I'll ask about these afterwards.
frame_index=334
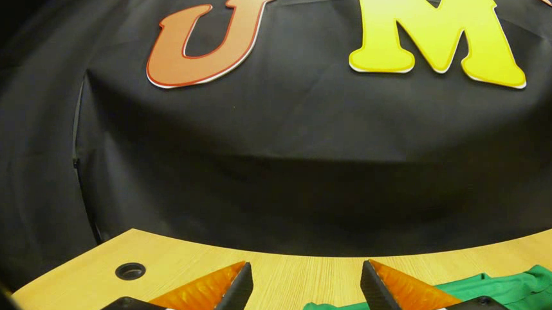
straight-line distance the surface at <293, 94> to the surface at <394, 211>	30cm.
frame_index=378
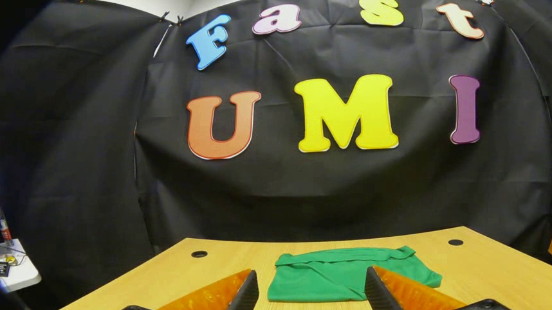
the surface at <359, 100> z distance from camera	63cm.
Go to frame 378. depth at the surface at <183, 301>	8cm.
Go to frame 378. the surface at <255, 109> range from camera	71cm.
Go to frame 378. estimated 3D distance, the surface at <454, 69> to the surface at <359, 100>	48cm.
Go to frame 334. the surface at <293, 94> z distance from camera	32cm.
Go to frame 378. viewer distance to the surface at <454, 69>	53cm.
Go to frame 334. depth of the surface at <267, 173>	35cm.
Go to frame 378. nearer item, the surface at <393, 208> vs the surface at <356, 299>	The surface at <356, 299>.
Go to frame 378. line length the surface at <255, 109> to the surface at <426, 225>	80cm.
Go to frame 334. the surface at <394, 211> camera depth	32cm.
